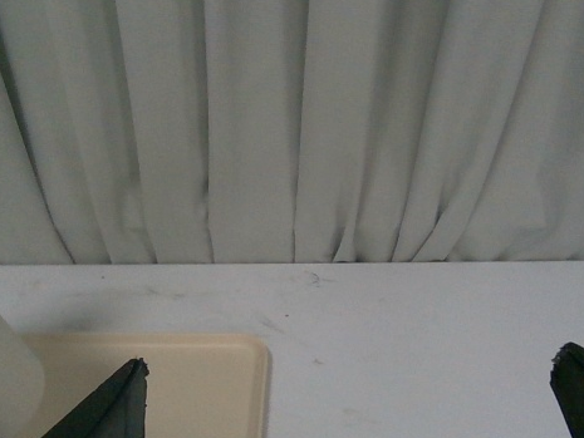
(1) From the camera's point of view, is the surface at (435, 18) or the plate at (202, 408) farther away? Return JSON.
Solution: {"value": "surface at (435, 18)"}
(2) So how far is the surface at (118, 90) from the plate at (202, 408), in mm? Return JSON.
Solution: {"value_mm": 316}
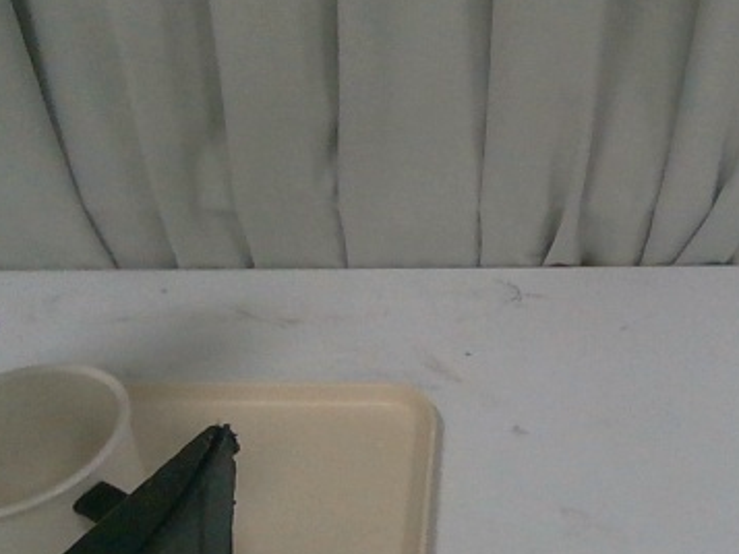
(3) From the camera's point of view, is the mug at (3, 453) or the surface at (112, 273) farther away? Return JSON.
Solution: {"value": "surface at (112, 273)"}
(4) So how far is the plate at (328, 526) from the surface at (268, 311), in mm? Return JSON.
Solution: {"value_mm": 211}
